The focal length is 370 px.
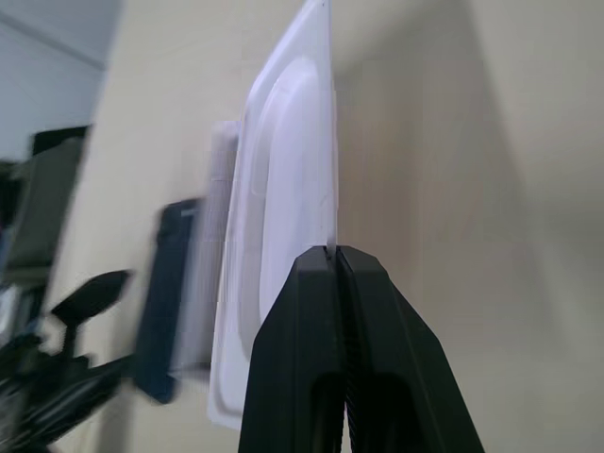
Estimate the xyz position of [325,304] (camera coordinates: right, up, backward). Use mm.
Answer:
(5, -14, -68)

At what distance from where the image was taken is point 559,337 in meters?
0.110

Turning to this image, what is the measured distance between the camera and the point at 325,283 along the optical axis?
73 millimetres

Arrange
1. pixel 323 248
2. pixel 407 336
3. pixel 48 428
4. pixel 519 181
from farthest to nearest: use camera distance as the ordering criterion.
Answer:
1. pixel 48 428
2. pixel 519 181
3. pixel 323 248
4. pixel 407 336

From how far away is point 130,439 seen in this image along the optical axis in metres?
0.303

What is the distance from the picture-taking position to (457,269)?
5.37 inches

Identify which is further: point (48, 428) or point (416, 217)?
point (48, 428)

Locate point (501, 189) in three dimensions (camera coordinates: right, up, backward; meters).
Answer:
(0.073, 0.013, -0.131)

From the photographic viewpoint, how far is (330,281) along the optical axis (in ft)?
0.242

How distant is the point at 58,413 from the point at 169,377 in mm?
67

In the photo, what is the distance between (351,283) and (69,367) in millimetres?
254

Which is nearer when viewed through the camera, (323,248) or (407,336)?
(407,336)

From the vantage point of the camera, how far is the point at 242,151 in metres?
0.210

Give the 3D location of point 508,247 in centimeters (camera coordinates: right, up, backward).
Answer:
(7.2, -0.7, -12.6)

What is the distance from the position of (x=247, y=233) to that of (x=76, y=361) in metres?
0.173

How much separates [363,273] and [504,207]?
0.082m

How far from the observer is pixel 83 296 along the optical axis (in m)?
0.273

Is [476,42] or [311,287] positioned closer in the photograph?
[311,287]

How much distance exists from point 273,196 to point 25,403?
0.204m

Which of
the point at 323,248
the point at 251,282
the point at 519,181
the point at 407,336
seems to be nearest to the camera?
the point at 407,336

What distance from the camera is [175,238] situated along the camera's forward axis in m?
0.296

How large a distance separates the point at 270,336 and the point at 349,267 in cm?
2.3

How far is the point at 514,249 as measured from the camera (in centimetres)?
12.4
